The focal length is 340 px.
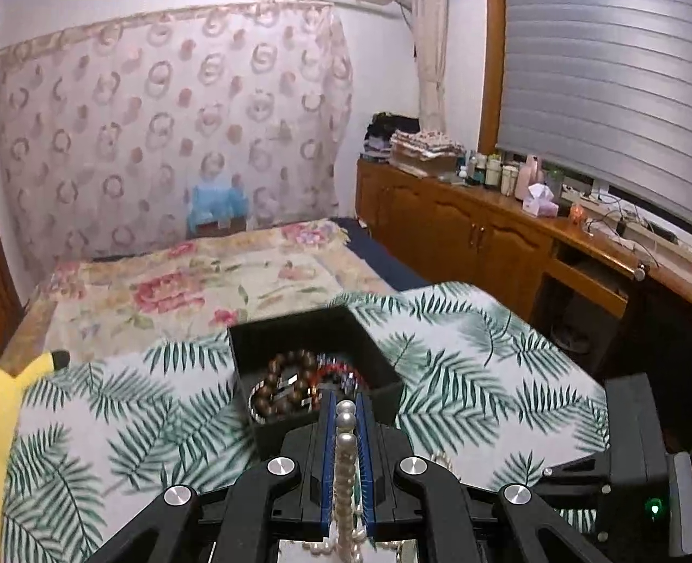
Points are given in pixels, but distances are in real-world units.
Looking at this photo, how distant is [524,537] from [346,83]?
236.8 cm

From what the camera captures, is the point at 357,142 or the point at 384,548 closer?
the point at 384,548

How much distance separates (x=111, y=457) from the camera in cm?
21.8

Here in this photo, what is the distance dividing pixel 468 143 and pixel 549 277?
43.26 inches

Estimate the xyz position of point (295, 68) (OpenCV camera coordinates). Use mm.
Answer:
(-311, -1358, 1796)

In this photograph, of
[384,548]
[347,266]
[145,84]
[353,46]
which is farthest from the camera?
[353,46]

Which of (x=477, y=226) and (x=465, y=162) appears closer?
(x=477, y=226)

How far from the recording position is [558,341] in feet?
4.412

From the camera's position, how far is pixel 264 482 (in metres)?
0.068

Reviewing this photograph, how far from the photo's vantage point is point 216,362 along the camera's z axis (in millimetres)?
344

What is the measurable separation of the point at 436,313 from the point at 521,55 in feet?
6.201

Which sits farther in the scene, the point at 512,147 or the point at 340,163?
the point at 340,163

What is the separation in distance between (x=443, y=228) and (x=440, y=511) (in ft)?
5.701

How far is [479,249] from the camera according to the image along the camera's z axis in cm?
149.0

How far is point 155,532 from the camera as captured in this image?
4.7 centimetres

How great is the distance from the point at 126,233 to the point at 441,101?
216.1 cm

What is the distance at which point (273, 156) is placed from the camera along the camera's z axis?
2.008 meters

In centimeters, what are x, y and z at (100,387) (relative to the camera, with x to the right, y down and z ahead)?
(-27.7, 11.0, 28.8)

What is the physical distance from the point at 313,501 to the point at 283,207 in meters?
2.208

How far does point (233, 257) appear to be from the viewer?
1.269m

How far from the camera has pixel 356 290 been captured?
1077 millimetres

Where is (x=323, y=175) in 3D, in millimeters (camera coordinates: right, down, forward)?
(-153, -716, 2185)

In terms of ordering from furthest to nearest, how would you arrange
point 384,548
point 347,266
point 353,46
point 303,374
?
point 353,46 > point 347,266 > point 303,374 > point 384,548
